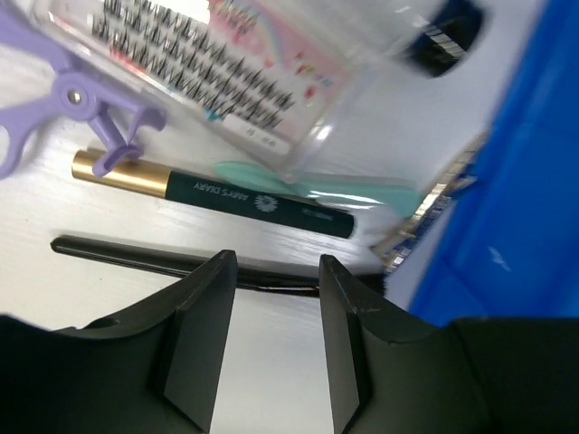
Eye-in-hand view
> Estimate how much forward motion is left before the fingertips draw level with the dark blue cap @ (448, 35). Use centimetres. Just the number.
4.6
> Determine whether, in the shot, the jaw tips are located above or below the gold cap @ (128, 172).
below
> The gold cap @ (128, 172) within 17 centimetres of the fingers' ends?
yes
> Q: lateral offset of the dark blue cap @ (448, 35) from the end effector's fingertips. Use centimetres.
right 6.1
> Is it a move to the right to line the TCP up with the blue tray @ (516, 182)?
yes
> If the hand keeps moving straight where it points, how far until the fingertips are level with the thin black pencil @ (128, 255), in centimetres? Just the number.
1.8
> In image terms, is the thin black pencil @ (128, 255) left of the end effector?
yes
